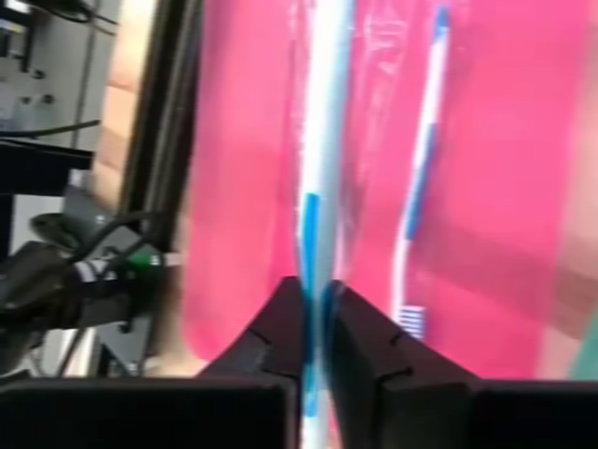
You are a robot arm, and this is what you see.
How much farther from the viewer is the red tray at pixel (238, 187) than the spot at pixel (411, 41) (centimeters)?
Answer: 8.4cm
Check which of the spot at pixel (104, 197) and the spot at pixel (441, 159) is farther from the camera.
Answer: The spot at pixel (104, 197)
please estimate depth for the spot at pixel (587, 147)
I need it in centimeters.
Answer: 17.9cm
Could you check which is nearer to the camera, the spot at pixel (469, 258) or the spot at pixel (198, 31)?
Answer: The spot at pixel (469, 258)
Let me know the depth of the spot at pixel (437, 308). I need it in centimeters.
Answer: 21.4cm
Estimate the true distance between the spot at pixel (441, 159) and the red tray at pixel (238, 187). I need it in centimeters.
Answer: 15.3cm
